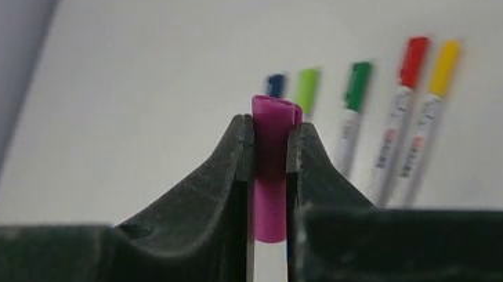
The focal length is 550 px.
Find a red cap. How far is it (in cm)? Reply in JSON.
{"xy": [419, 44], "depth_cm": 40.9}
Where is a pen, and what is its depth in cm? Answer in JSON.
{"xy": [409, 69], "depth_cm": 40.5}
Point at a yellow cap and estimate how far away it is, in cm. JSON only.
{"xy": [449, 54], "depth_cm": 39.3}
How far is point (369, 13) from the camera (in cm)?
45.7
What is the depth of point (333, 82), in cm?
45.2
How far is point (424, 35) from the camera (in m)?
0.416
